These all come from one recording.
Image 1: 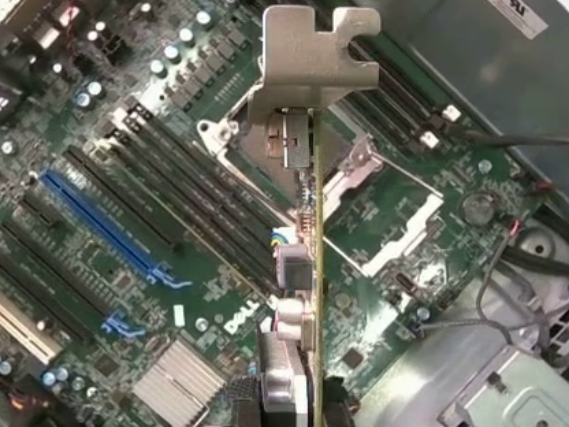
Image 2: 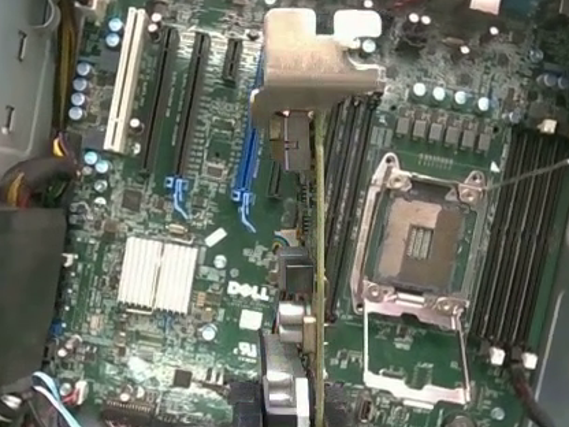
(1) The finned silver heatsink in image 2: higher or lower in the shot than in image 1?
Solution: Higher.
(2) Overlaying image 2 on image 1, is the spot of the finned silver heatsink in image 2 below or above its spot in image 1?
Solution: Above.
